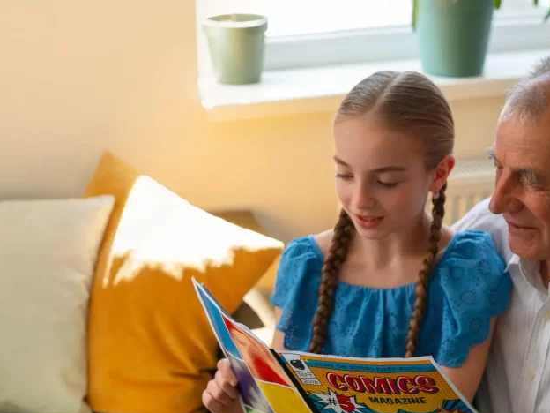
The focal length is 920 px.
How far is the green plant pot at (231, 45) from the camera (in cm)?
226.8
